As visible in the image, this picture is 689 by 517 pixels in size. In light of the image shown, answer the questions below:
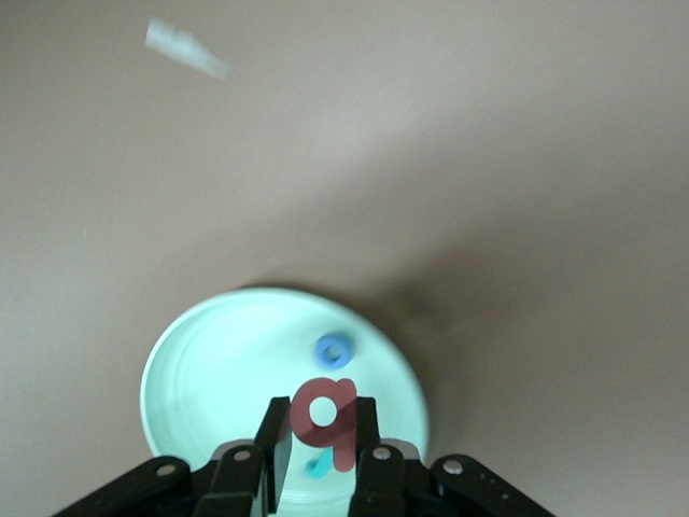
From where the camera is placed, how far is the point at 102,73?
26.0 cm

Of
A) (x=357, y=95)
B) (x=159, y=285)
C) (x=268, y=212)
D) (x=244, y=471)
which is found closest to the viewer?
(x=244, y=471)

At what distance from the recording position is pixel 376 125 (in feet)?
0.818

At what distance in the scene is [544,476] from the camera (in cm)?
29.6

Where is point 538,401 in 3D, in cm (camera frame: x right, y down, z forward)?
(13.0, 9.4, 28.2)

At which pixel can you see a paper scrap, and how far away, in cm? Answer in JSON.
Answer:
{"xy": [186, 51], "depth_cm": 25.1}

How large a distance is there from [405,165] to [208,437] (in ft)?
0.799

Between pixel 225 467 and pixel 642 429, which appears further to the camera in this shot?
pixel 642 429

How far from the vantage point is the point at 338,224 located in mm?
267

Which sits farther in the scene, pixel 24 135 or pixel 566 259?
pixel 24 135

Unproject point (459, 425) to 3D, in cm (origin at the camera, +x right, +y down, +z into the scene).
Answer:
(7.9, 11.5, 29.3)

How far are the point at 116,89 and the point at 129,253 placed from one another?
0.351 feet

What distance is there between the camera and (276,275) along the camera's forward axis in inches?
11.05

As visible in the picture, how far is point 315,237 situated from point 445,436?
0.169m

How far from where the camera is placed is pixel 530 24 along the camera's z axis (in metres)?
0.227

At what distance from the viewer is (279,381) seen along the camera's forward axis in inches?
11.63

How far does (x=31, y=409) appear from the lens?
13.20 inches

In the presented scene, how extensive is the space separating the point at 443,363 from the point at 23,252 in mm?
309
